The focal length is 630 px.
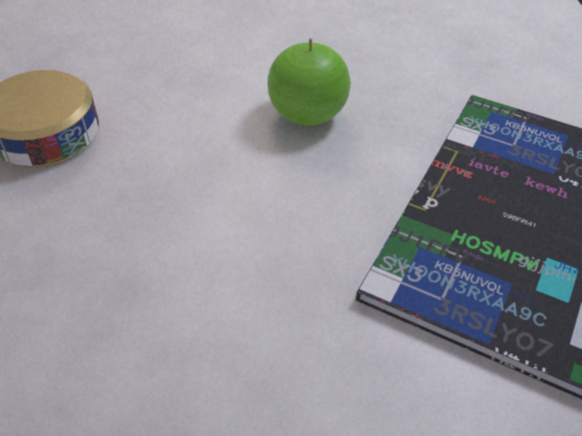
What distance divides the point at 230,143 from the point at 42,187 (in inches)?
5.71

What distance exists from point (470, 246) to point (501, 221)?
0.114ft

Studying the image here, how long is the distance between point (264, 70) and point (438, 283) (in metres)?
0.273

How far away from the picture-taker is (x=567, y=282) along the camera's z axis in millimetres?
402

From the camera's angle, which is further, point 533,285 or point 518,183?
point 518,183

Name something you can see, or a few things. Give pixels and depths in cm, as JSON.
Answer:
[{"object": "can", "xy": [45, 117], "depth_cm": 46.9}]

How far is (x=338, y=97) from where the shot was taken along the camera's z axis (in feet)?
1.601

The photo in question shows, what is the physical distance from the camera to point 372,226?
446mm

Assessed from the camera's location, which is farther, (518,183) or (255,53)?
(255,53)

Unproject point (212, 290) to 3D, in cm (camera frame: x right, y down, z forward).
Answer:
(-5.1, 4.6, 40.7)

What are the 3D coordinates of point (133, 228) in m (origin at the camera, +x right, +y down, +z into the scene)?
(-0.110, 0.007, 0.442)

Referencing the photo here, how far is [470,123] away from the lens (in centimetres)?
50.8

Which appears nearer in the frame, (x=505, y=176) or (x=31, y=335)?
(x=31, y=335)

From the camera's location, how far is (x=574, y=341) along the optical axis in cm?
37.3

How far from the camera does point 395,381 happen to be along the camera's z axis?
0.365m

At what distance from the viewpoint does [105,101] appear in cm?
54.0

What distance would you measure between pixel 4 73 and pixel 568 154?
0.482m

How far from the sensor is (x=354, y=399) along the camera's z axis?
357 mm
